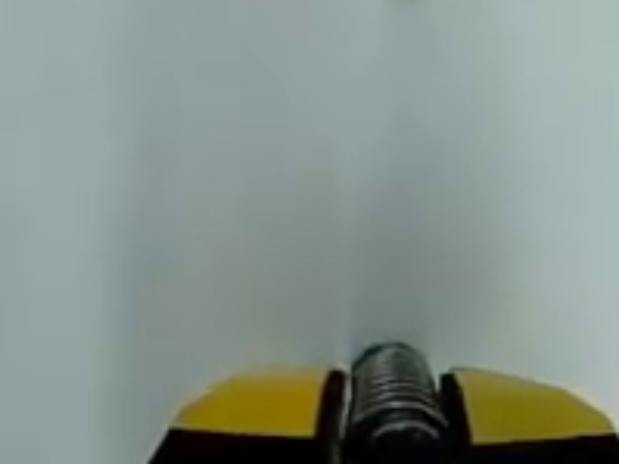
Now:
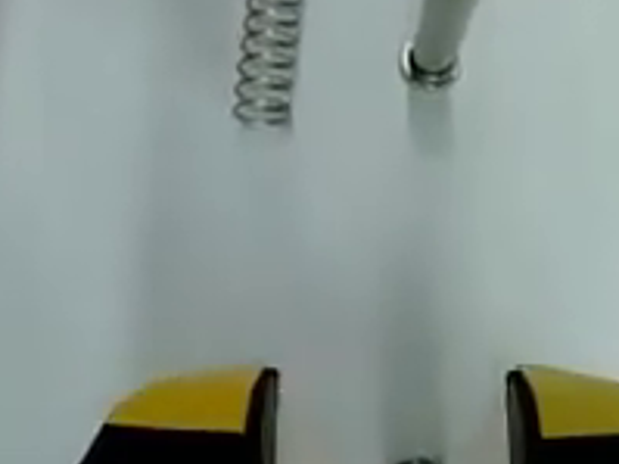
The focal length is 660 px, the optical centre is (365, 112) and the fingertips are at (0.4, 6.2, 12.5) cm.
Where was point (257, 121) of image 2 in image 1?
out of view
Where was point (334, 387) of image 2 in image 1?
[298, 266]
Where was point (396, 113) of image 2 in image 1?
out of view
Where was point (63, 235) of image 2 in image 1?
[3, 90]
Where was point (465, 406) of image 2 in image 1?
[449, 294]
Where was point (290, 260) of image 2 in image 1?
[249, 108]
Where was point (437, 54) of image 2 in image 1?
out of view
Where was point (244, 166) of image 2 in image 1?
[200, 0]
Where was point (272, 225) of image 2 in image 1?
[229, 68]
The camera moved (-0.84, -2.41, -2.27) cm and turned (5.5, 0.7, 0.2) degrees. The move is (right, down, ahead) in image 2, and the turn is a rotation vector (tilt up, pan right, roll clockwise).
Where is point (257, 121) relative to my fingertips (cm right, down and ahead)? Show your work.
Match in image 1: out of view, so can't triangulate
Estimated depth ≈ 17.9 cm
Right of the camera = (x - centre x) · depth / focal length = (257 - 365) · 17.9 / 660 = -2.9 cm
Down from the camera = (y - centre y) · depth / focal length = (121 - 112) · 17.9 / 660 = 0.2 cm
Offset = (right, down, depth) - fingertips = (-2.9, 0.2, 17.9) - (0.4, 6.2, 12.5) = (-3.3, -6.0, 5.4) cm
Between the fingers? no
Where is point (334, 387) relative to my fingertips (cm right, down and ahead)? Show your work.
Match in image 1: (298, 266)
Lens distortion: too large to triangulate
Estimated depth ≈ 15.6 cm
Right of the camera ≈ -0.8 cm
Down from the camera ≈ 6.9 cm
Offset = (right, down, depth) - fingertips = (-0.8, 6.9, 15.6) - (0.4, 6.2, 12.5) = (-1.2, 0.7, 3.1) cm
Between the fingers? no
